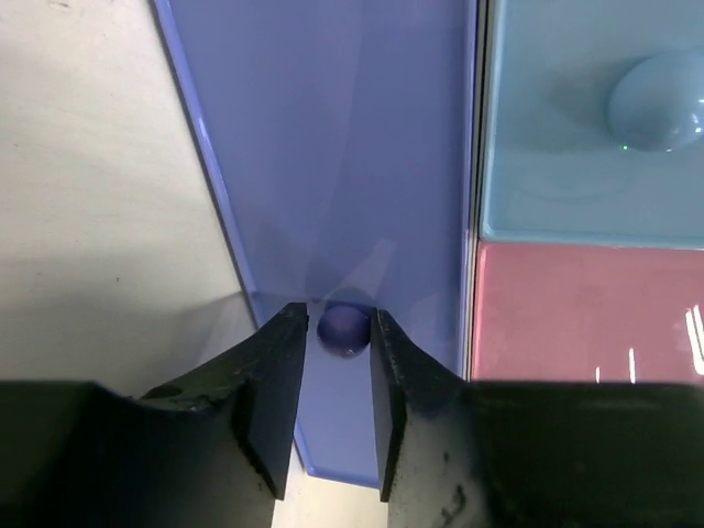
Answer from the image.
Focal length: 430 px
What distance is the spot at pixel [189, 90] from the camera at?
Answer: approx. 11.6 centimeters
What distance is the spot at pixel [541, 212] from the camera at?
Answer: approx. 11.3 centimeters
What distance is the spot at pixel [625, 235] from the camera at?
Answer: approx. 11.1 centimeters
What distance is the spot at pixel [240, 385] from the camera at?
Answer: approx. 7.5 centimeters
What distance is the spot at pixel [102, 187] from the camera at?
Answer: approx. 9.8 centimeters
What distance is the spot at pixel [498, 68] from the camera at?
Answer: approx. 9.6 centimeters
